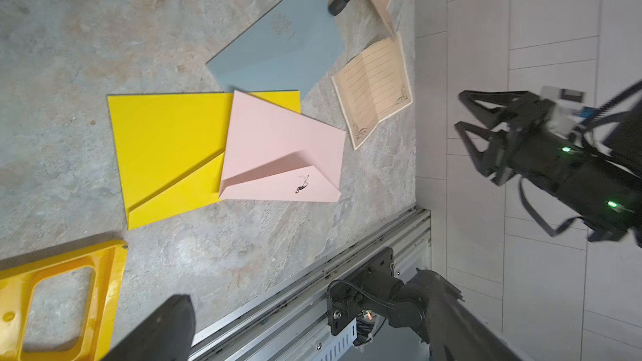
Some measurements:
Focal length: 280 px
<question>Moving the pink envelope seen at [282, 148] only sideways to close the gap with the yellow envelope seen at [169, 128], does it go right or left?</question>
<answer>Left.</answer>
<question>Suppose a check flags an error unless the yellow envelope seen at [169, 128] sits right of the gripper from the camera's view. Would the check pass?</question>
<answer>No.</answer>
